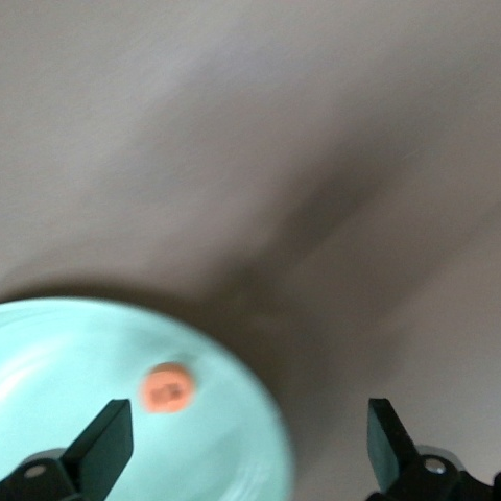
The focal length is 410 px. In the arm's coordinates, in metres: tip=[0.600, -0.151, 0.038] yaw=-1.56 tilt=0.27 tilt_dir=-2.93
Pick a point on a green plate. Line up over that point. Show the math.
Green plate: pixel (30, 370)
Where the gripper would land: (251, 347)
Gap right in the picture ≈ -0.109 m
Gap up in the picture ≈ -0.004 m
Picture right, in the arm's axes = (cos(yaw), sin(yaw)) = (cos(-1.56), sin(-1.56)) = (0.011, -1.000)
Picture up, in the arm's axes = (-sin(yaw), cos(yaw)) = (1.000, 0.011)
Move = gap right × picture right + gap up × picture up = -0.109 × (0.011, -1.000) + (-0.004) × (1.000, 0.011) = (-0.005, 0.109) m
Goal = tip + move = (0.600, -0.151) + (-0.005, 0.109) = (0.595, -0.042) m
Length of the move = √((-0.005)² + 0.109²) = 0.109 m
Lined up to begin with (within 0.02 m)? 0.109 ≥ 0.02, so no
